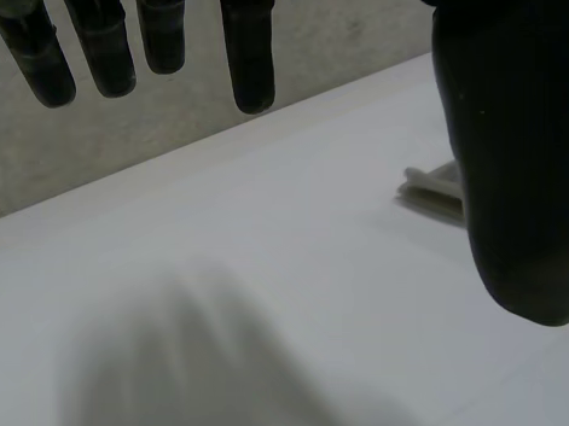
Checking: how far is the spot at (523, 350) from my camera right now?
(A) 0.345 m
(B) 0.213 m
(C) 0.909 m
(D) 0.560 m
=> (B) 0.213 m
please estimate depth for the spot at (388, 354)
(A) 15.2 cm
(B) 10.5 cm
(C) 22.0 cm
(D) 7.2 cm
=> (C) 22.0 cm
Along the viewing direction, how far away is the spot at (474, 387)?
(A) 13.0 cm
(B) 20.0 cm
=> (B) 20.0 cm
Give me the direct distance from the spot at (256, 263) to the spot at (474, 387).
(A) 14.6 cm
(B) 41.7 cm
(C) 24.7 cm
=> (A) 14.6 cm
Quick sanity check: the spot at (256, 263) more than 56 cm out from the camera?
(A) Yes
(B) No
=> (B) No
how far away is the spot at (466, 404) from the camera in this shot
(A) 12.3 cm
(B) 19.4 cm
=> (B) 19.4 cm
